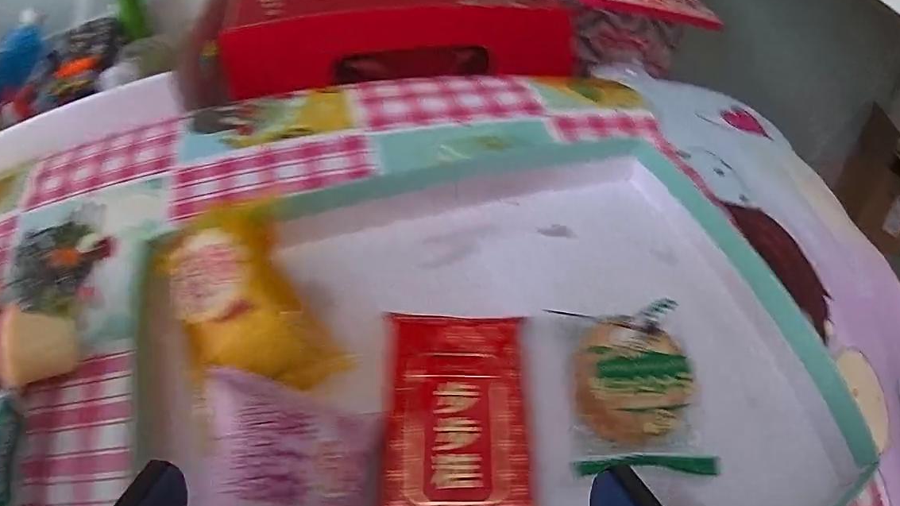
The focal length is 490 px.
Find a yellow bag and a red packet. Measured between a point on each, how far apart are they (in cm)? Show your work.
Yellow bag: pixel (249, 309), depth ≈ 17.3 cm
Red packet: pixel (455, 453), depth ≈ 17.1 cm
Difference in the image plane ≈ 9.1 cm
Depth difference = 17.3 − 17.1 = 0.2 cm
Straight-line distance = √(difference in the image plane² + depth difference²) = √(9.1² + 0.2²) = 9.1 cm
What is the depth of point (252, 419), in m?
0.152
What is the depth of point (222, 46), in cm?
35.9
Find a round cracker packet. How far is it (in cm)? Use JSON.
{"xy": [633, 382], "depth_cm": 17.1}
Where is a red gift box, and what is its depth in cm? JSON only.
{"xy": [392, 31], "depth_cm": 38.2}
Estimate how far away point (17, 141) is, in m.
0.315
